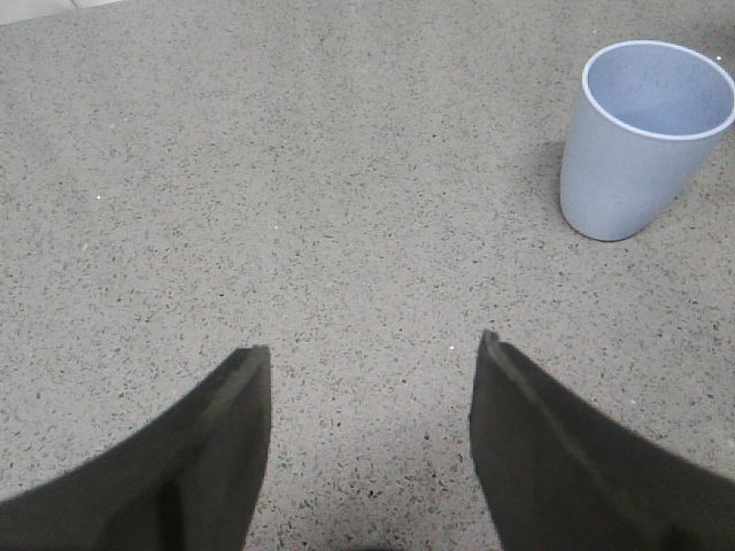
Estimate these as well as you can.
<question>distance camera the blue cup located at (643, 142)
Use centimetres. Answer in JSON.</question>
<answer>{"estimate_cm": 28.2}</answer>
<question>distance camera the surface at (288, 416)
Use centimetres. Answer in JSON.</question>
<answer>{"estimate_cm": 31.3}</answer>
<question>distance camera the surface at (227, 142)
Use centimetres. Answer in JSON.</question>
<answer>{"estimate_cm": 43.9}</answer>
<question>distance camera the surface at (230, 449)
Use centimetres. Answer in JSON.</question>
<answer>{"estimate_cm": 9.1}</answer>
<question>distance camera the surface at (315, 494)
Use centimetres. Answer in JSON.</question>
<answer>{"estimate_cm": 29.0}</answer>
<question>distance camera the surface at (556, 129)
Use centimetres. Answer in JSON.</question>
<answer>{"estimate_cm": 43.0}</answer>
